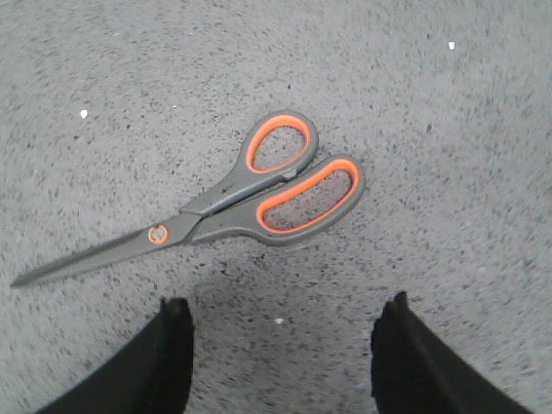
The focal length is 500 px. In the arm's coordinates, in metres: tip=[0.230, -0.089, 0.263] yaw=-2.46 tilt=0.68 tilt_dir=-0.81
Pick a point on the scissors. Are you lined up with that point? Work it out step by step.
Scissors: at (227, 210)
Where the gripper would land if lowered straight down: (292, 351)
Error right in the picture ~ -0.039 m
Error up in the picture ~ 0.074 m
Picture right, in the arm's axes = (cos(yaw), sin(yaw)) = (cos(-2.46), sin(-2.46)) = (-0.777, -0.630)
Picture up, in the arm's axes = (-sin(yaw), cos(yaw)) = (0.630, -0.777)
Move = error right * picture right + error up * picture up = -0.039 * (-0.777, -0.630) + 0.074 * (0.630, -0.777) = (0.077, -0.033) m
Goal = tip + move = (0.230, -0.089) + (0.077, -0.033) = (0.307, -0.122) m
Distance to move = sqrt(0.077**2 + (-0.033)**2) = 0.084 m
Lined up (within 0.02 m)? 0.084 >= 0.02, so no
